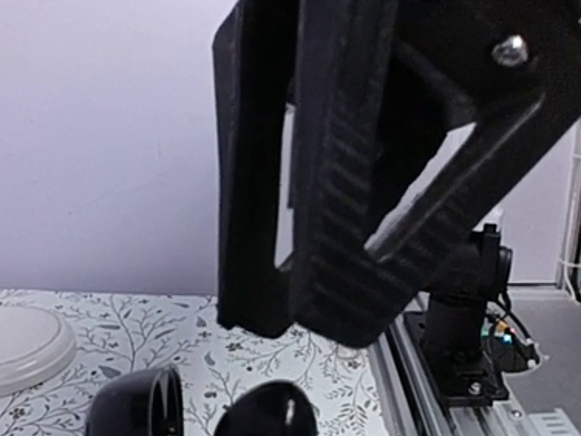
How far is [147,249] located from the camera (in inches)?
28.93

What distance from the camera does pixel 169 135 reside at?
27.39 inches

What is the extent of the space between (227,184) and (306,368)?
1.387ft

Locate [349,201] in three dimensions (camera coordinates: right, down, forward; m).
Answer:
(0.009, -0.002, 0.080)

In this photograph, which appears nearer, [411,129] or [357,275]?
[357,275]

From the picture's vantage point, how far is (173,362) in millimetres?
509

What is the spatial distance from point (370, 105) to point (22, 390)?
478 mm

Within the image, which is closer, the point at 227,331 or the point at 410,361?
the point at 410,361

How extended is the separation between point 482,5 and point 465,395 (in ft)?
1.381

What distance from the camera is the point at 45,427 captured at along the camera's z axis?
0.384 meters

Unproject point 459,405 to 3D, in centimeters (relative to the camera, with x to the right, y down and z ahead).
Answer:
(15.4, 16.4, 43.5)

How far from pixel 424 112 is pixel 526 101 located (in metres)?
0.041

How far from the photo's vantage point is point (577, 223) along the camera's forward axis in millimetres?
699

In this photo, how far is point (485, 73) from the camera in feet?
0.315

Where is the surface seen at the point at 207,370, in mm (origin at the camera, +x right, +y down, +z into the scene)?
(-81, 149, 499)

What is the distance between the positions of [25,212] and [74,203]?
0.287 ft

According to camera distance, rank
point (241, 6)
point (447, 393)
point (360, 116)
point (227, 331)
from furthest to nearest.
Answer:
point (227, 331), point (447, 393), point (241, 6), point (360, 116)

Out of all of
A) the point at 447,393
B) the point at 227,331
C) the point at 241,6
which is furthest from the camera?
the point at 227,331

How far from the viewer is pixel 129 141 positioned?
69.8 centimetres

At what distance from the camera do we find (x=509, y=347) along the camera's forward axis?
0.542 meters

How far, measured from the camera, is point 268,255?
0.114 m

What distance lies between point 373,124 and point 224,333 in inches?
20.86

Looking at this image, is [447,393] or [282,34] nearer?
[282,34]
